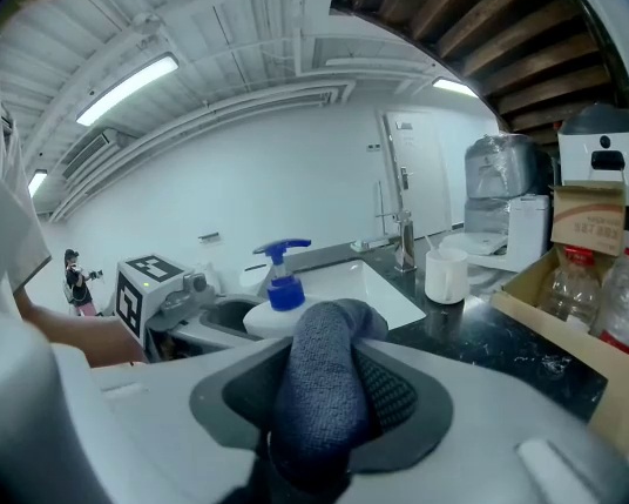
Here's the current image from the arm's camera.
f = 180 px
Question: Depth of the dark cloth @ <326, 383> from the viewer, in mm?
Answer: 67 mm.

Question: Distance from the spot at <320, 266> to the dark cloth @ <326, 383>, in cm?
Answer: 64.1 cm.

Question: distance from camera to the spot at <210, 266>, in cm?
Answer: 232.8 cm.

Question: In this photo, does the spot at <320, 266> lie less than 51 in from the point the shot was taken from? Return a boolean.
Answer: True

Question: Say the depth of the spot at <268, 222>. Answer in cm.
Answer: 237.4 cm.

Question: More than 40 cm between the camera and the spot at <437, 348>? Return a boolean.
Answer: False

